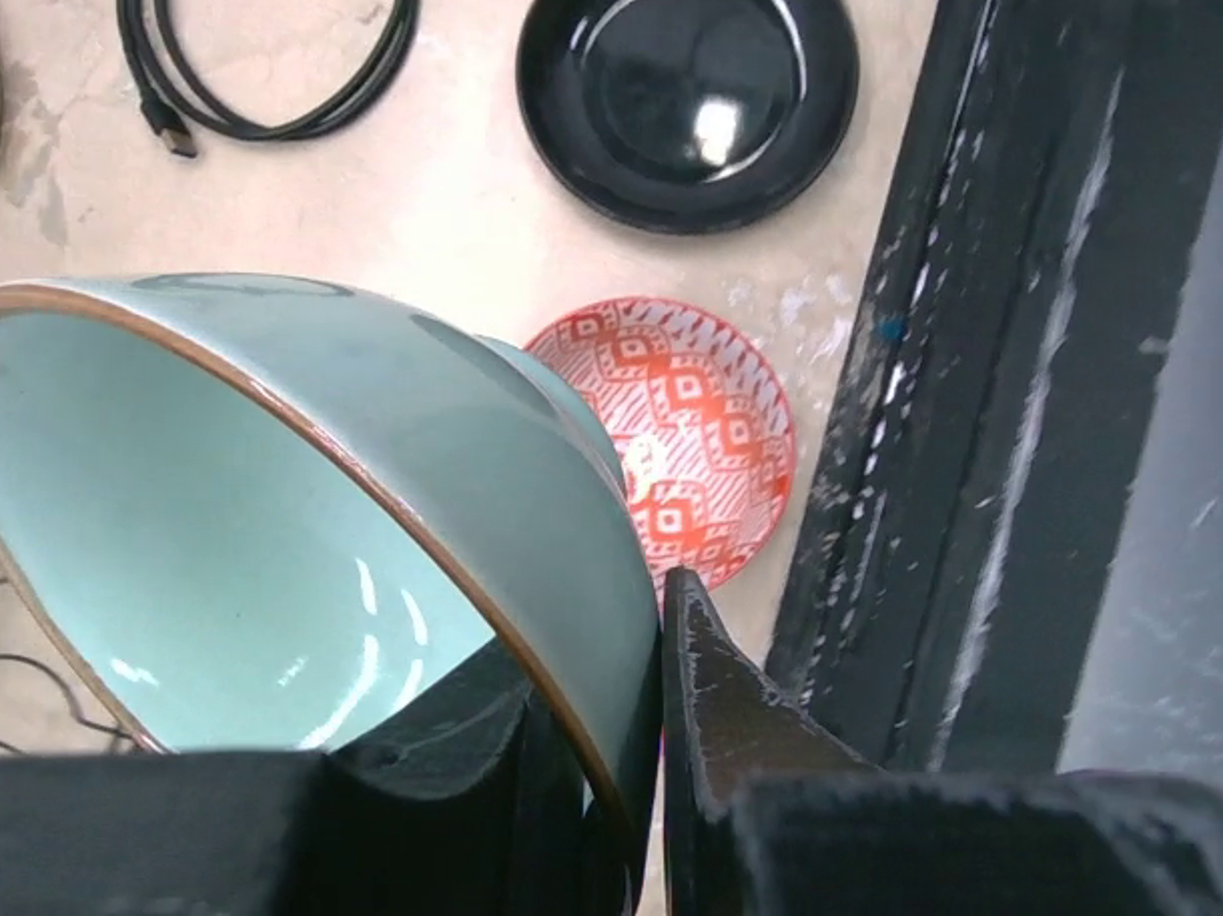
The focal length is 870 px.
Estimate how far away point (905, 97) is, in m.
0.388
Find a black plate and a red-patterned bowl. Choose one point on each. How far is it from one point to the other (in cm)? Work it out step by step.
Black plate: pixel (688, 49), depth ~ 38.7 cm
Red-patterned bowl: pixel (664, 369), depth ~ 36.2 cm
Offset in the image plane ~ 14.6 cm
Depth offset = 38.7 - 36.2 = 2.5 cm
Straight-line distance = sqrt(offset in the image plane**2 + depth offset**2) = sqrt(14.6**2 + 2.5**2) = 14.8 cm
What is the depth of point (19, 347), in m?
0.120
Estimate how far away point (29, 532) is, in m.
0.141
